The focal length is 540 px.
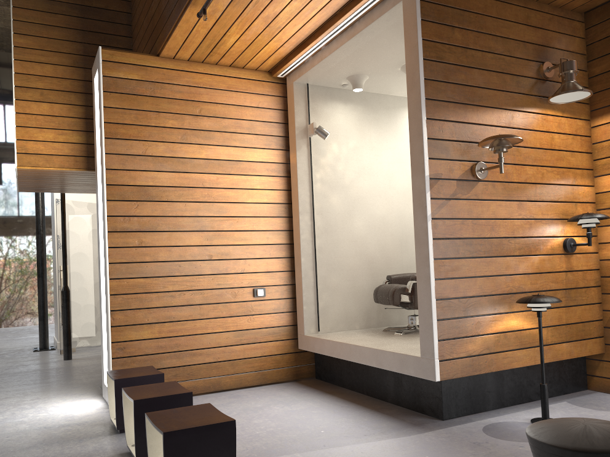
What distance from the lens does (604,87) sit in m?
4.34

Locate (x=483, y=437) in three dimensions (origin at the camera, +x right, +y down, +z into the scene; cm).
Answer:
(111, 130, 334)

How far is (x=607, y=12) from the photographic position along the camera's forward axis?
433 centimetres

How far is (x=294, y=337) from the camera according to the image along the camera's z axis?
17.4 ft

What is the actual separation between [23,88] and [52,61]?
1.37ft

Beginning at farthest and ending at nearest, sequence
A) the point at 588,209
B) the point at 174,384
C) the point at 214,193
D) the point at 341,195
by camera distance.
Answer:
the point at 341,195 > the point at 214,193 > the point at 588,209 > the point at 174,384

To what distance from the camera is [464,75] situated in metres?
3.85

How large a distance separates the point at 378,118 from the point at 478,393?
10.0 ft

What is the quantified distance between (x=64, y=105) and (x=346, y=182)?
9.85 feet

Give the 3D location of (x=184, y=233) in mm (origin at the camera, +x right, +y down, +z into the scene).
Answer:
(-1090, 48, 4915)

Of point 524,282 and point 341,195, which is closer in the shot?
point 524,282

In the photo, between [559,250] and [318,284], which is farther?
[318,284]

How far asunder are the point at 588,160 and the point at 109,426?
4.25 meters

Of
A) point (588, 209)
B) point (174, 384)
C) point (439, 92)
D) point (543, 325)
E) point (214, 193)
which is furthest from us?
point (214, 193)

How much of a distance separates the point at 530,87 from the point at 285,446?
3.13 m

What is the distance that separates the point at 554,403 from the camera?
4.04 meters

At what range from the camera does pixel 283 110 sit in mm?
5489

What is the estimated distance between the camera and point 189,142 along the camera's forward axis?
197 inches

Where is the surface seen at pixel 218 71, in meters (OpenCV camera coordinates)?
(-0.82, -1.48, 5.21)

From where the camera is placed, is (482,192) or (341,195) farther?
(341,195)

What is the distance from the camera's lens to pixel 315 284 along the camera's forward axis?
527cm

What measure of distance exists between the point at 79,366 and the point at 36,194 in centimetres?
339

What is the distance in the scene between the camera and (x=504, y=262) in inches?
152
